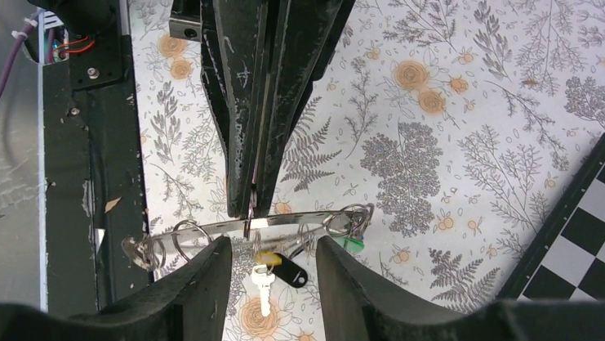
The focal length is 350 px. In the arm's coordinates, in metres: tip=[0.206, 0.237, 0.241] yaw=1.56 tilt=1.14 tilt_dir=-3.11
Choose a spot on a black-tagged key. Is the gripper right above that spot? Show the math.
Black-tagged key: pixel (290, 271)
Where the gripper would land: (297, 275)
Error right in the image ≈ -0.007 m
Error up in the image ≈ 0.004 m
Image right, in the arm's axes = (cos(yaw), sin(yaw)) = (cos(1.56), sin(1.56)) = (0.011, 1.000)
Image up, in the arm's axes = (-sin(yaw), cos(yaw)) = (-1.000, 0.011)
Move = error right × image right + error up × image up = -0.007 × (0.011, 1.000) + 0.004 × (-1.000, 0.011) = (-0.004, -0.007) m
New position = tip + move = (0.206, 0.237) + (-0.004, -0.007) = (0.202, 0.230) m
Length of the move = √((-0.004)² + (-0.007)²) = 0.008 m
Lined up (within 0.02 m)? 0.008 < 0.02, so yes
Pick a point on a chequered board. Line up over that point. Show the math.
Chequered board: pixel (566, 270)
Where the gripper would land: (297, 275)
Error right in the image ≈ 0.257 m
Error up in the image ≈ 0.000 m
Image right, in the arm's axes = (cos(yaw), sin(yaw)) = (cos(1.56), sin(1.56)) = (0.011, 1.000)
Image up, in the arm's axes = (-sin(yaw), cos(yaw)) = (-1.000, 0.011)
Move = error right × image right + error up × image up = 0.257 × (0.011, 1.000) + 0.000 × (-1.000, 0.011) = (0.003, 0.257) m
New position = tip + move = (0.206, 0.237) + (0.003, 0.257) = (0.209, 0.494) m
Length of the move = √(0.003² + 0.257²) = 0.257 m
Already lined up (within 0.02 m)? 0.257 ≥ 0.02, so no
